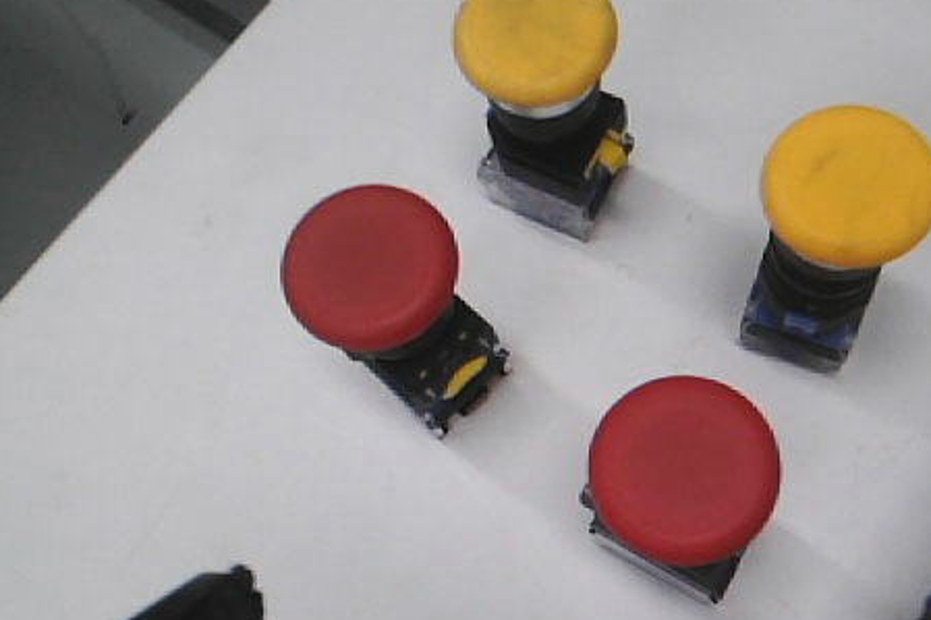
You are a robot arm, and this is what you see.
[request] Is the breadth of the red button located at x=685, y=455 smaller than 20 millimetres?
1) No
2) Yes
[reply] 1
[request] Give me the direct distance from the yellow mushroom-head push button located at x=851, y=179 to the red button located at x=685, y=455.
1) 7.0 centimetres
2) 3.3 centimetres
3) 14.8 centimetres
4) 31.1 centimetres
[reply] 1
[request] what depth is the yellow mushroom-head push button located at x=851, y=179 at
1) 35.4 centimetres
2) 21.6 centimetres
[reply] 2
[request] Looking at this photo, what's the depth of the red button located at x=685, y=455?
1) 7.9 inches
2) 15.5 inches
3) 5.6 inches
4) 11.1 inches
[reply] 1
